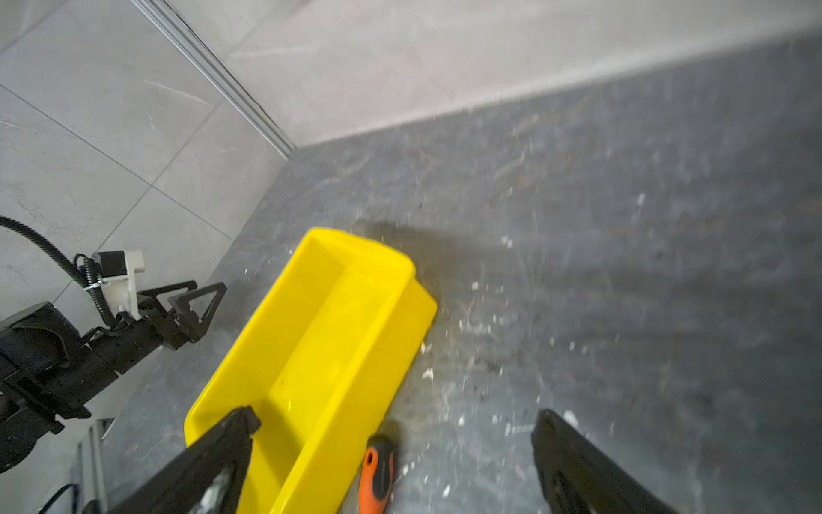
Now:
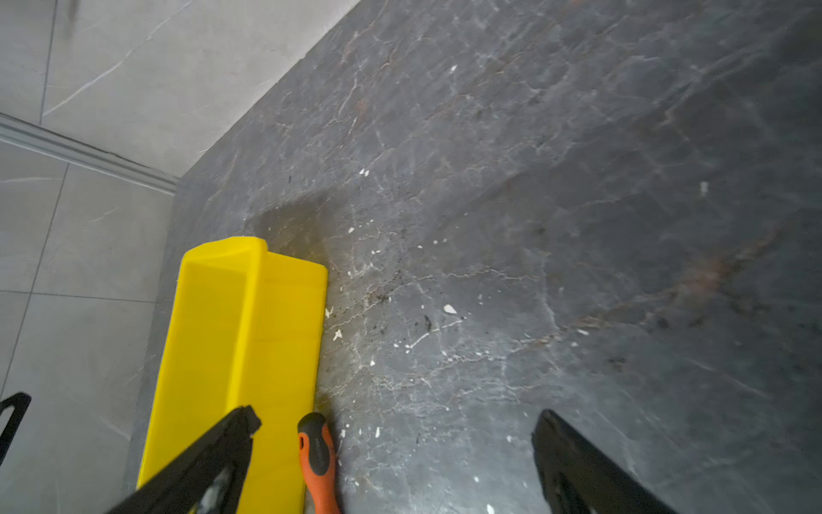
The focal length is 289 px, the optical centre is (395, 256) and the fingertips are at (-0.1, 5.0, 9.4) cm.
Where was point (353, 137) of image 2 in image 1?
[504, 205]
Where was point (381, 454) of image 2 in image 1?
[443, 513]
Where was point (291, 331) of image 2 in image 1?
[394, 351]
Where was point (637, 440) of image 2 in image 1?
out of view
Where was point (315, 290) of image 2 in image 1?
[424, 322]
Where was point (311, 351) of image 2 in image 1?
[398, 375]
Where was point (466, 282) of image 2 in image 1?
[599, 403]
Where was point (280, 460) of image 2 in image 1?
[343, 464]
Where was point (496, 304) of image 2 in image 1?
[630, 443]
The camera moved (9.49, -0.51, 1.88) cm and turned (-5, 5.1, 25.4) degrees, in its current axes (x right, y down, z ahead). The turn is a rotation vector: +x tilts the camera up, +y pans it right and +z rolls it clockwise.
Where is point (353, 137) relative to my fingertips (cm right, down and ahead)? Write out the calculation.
Match in image 1: (504, 205)
Lens distortion: small
With the camera's turn undone = (504, 205) rotated by (5, -5.1, -25.4) degrees = (441, 144)
Parallax in x = 441 - 353 = 88 px
Pixels from centre = 441 - 395 = 46 px
Depth = (focal length * move right - pixels from centre * move ahead) / parallax = (289 * 9.49 - 46 * 1.88) / 88 = (2742.61 - 86.48) / 88 = 2656.13 / 88 = 30.2 cm
Right of the camera ~ -4.3 cm
Down from the camera ~ -11.6 cm
From the fingertips = (right, down, depth) - fingertips = (-4.3, -11.6, 30.2) - (-0.1, 5.0, 9.4) = (-4.2, -16.6, 20.8) cm
Would closing now pinch that exact spot? no
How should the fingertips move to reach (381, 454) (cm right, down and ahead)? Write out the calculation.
Match in image 1: (443, 513)
Lens distortion: small
With the camera's turn undone = (443, 513) rotated by (5, -5.1, -25.4) degrees = (506, 431)
Parallax in x = 506 - 381 = 125 px
Pixels from centre = 506 - 395 = 111 px
Depth = (focal length * move right - pixels from centre * move ahead) / parallax = (289 * 9.49 - 111 * 1.88) / 125 = (2742.61 - 208.68) / 125 = 2533.93 / 125 = 20.3 cm
Right of the camera ~ -1.0 cm
Down from the camera ~ 13.1 cm
From the fingertips = (right, down, depth) - fingertips = (-1.0, 13.1, 20.3) - (-0.1, 5.0, 9.4) = (-0.9, 8.1, 10.9) cm
Would closing now pinch that exact spot? no
